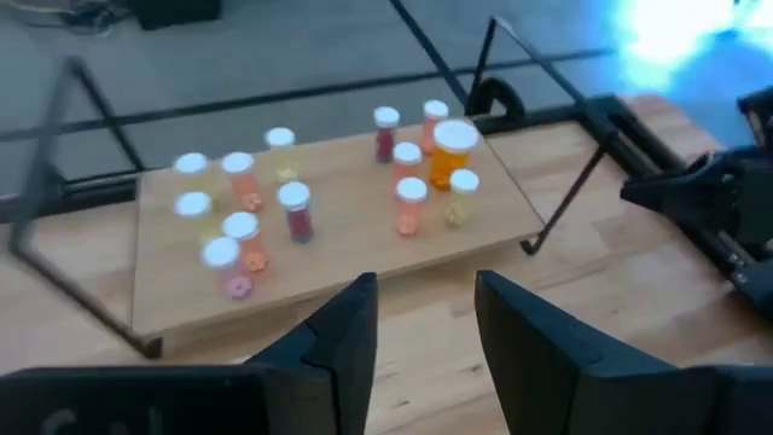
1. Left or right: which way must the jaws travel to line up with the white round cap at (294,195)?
left
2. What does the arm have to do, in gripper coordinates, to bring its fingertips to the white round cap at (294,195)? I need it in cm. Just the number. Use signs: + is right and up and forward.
(-9.7, -4.2, 24.1)
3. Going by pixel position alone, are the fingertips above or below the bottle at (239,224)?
below
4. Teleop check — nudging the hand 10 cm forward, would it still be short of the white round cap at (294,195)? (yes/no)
yes
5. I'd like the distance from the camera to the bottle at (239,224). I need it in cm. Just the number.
31.1
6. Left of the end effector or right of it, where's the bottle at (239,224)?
left
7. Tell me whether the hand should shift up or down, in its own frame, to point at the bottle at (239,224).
down
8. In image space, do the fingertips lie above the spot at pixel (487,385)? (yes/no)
yes
